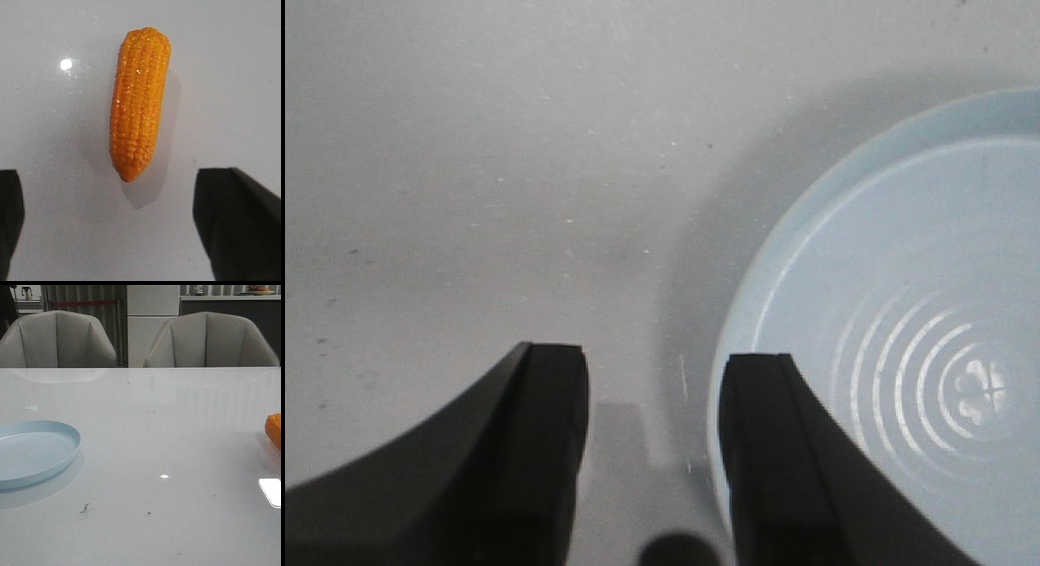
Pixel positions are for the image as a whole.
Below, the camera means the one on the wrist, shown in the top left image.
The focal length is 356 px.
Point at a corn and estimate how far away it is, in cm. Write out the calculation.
Position in the image: (140, 103)
Opposite edges: (124, 181), (149, 28)
Apparent span = √((149 - 124)² + (181 - 28)²) = 155 px
Real span ≈ 13.5 cm
Depth = focal length · real span / apparent span = 356 · 13.5 / 155 = 31.0 cm
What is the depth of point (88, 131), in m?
0.327
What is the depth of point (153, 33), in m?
0.316
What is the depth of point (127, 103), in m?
0.291
